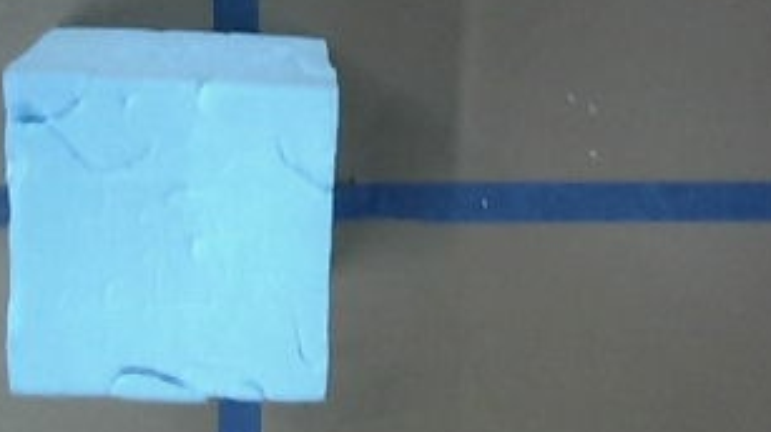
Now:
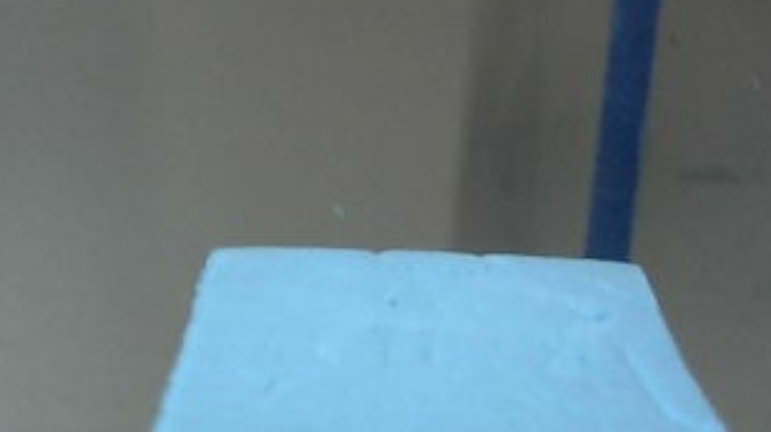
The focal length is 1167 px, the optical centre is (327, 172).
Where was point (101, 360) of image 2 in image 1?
out of view
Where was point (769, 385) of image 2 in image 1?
out of view
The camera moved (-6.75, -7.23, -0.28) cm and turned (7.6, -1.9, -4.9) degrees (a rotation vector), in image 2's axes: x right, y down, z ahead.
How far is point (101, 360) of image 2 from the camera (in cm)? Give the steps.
Same point in image 1: out of view, so can't triangulate
Depth by eye ≈ 26.0 cm
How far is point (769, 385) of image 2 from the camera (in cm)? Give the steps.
Same point in image 1: out of view, so can't triangulate
Depth by eye ≈ 26.1 cm
